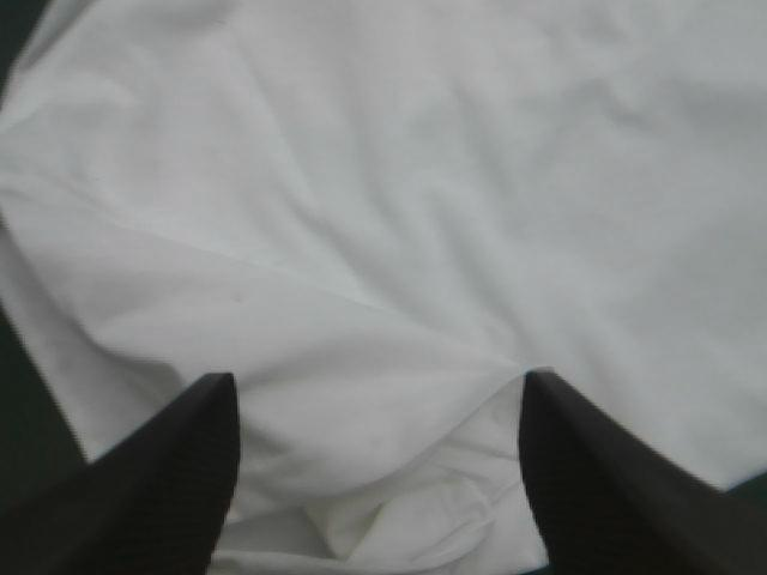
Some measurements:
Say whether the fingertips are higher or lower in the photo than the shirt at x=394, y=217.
Lower.
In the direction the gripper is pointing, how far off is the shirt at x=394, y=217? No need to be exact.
128 millimetres.
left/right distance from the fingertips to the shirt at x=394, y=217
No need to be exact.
6 millimetres to the right.
